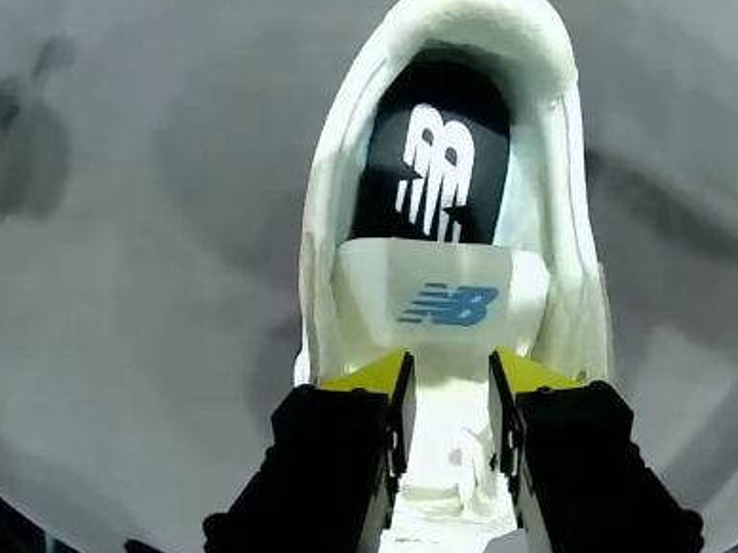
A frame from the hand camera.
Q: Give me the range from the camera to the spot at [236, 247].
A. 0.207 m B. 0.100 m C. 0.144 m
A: A
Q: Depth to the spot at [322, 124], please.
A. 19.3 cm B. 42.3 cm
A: A
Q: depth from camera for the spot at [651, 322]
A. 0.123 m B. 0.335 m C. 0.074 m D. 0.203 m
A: D
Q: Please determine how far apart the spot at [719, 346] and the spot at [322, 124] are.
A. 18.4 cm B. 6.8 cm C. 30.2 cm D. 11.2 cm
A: C
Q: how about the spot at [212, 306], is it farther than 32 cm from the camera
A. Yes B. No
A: B
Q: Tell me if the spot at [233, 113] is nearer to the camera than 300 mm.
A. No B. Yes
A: B
